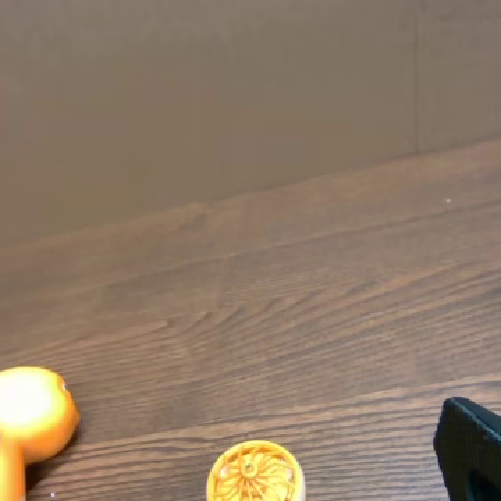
Q: How far apart sideways are the gripper tips and the yellow disc at (256,471), and in what direction (cm)? Roughly is fine.
A: 2 right
Q: how much up/down does the arm need to go, in the end effector's frame, to face the yellow disc at (256,471) straight on
(in cm) Roughly is fine.
A: 14 down
Q: What's the remaining forward stroke to the yellow disc at (256,471) (cm)? Roughly is fine.
A: 9
